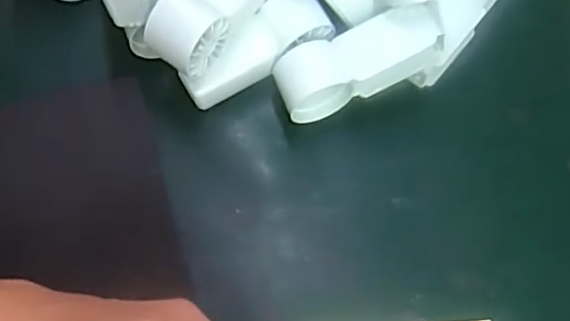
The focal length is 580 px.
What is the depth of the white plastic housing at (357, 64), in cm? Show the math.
Edge pixels: (280, 94), (442, 29)
Physical size ≈ 10.1 cm
Apparent size = sqrt((442 - 280)^2 + (94 - 29)^2) = 175 px
Distance from the camera = focal length * physical size / apparent size = 580 * 10.1 / 175 = 33.5 cm
